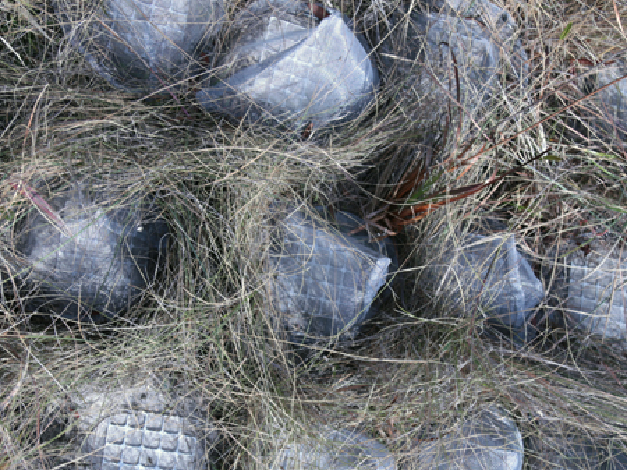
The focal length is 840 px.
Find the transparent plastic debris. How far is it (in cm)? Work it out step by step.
Location: (291, 69)
Endpoints: (218, 67), (375, 69)
Apparent size = √((375 − 218)² + (69 − 67)²) = 157 px
True size ≈ 12.0 cm
Depth = focal length × true size ÷ apparent size = 840 × 12.0 ÷ 157 = 64.2 cm
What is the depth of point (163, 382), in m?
0.64
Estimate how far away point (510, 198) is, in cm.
69.2
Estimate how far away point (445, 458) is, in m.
0.65
